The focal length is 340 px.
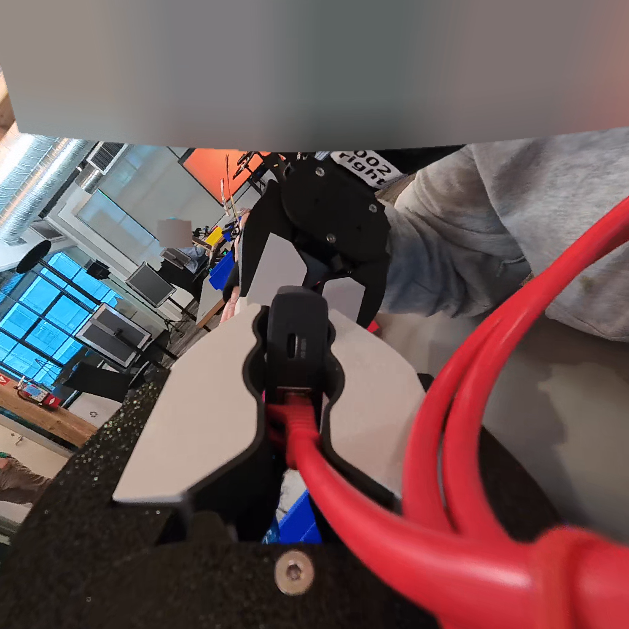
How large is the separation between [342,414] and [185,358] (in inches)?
1.88

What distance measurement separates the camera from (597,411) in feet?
0.919

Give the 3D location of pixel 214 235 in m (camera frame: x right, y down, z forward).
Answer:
(-1.157, -0.898, 3.879)

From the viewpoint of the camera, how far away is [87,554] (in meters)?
0.050

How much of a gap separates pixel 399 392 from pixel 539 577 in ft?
0.174

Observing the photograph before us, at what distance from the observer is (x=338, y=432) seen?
0.246 feet

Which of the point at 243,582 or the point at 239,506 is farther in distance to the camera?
the point at 239,506

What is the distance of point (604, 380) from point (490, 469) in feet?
0.993

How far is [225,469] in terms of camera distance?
64 millimetres

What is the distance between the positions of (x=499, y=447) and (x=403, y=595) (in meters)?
0.043

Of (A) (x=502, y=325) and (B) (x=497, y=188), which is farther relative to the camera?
(B) (x=497, y=188)

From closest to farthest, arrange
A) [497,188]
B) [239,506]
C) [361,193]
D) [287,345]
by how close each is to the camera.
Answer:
[239,506] < [287,345] < [361,193] < [497,188]

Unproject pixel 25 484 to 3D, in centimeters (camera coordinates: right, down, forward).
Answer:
(-289.9, 169.7, 308.4)

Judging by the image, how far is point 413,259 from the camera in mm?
342

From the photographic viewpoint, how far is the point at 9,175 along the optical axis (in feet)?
12.270

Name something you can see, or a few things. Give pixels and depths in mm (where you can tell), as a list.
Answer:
- pale tabletop (587, 392): 296 mm
- small black box (297, 343): 103 mm
- red cable (346, 497)

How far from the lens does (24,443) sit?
397.8cm

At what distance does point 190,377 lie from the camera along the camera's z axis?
0.291 ft
